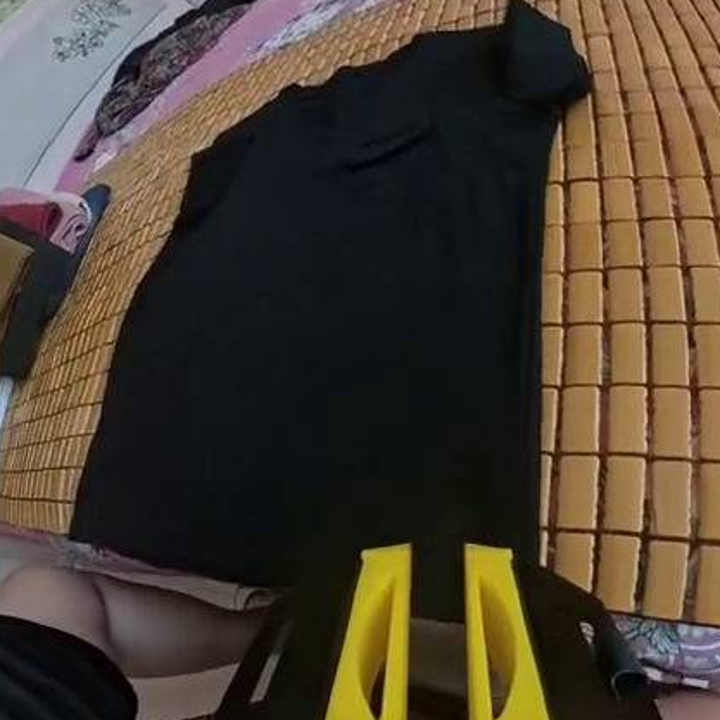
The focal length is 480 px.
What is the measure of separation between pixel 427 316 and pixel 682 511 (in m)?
0.205

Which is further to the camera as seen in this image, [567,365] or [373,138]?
[373,138]

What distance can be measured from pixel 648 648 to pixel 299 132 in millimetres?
629

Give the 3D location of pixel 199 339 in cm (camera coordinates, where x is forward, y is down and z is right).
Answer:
(47.8, -2.6, -15.5)

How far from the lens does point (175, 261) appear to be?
0.582 m

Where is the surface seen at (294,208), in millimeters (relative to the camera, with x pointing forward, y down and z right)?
(498, -154, -67)

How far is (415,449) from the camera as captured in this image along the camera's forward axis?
0.297m

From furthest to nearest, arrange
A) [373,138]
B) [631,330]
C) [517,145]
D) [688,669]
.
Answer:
[373,138], [517,145], [631,330], [688,669]

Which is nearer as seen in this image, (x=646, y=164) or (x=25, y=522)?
(x=646, y=164)

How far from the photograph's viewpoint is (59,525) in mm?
530

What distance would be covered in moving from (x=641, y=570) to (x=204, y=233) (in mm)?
556

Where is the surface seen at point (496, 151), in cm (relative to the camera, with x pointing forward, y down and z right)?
(39.1, -17.8, 10.3)

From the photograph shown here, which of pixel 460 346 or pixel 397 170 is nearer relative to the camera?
pixel 460 346

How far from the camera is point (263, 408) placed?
0.387 meters

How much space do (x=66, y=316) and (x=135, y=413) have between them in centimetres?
41.6

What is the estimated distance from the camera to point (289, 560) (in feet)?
1.029

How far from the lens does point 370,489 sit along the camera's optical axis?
30.2 cm

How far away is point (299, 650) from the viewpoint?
0.076 metres

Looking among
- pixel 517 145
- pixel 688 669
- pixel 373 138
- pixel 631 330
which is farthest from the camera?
pixel 373 138

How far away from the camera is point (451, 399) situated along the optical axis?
0.979ft

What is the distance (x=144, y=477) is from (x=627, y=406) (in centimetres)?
41.8

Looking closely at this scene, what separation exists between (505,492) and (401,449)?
0.246ft

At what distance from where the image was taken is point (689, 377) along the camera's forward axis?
0.232 meters
